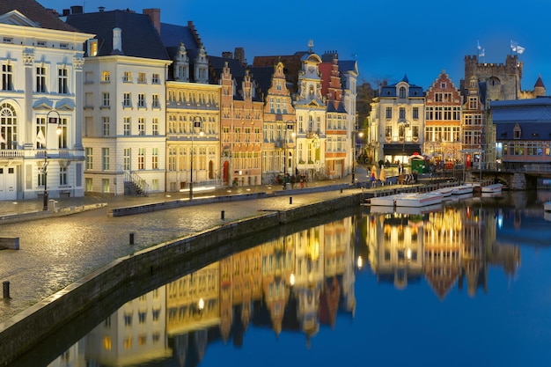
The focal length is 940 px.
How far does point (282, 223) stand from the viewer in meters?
50.2

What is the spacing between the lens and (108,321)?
90.8 ft

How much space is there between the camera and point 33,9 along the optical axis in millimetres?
50844

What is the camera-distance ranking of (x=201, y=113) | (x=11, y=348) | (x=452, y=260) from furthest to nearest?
(x=201, y=113) → (x=452, y=260) → (x=11, y=348)

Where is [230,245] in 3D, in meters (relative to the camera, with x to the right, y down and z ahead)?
(-2.04, 2.81, 42.22)

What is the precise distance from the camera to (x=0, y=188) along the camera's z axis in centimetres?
4884

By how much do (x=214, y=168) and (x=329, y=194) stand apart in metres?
8.21

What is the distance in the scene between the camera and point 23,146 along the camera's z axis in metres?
49.5

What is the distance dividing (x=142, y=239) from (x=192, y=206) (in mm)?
14392

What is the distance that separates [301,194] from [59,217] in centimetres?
2308

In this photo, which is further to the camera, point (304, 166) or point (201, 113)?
point (304, 166)

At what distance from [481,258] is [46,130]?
2383 centimetres

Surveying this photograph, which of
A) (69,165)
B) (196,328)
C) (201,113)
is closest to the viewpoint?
(196,328)

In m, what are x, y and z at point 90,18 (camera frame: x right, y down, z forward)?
(-11.58, -10.29, 58.62)

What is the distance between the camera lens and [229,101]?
2603 inches

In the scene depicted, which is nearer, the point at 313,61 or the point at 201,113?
the point at 201,113

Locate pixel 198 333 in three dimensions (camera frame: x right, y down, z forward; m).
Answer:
(-2.30, 4.49, 27.98)

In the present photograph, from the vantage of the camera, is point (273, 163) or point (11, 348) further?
point (273, 163)

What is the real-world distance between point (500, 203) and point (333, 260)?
1343 inches

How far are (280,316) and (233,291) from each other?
12.9 ft

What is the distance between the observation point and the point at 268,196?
195ft

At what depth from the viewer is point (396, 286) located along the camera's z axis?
36.5m
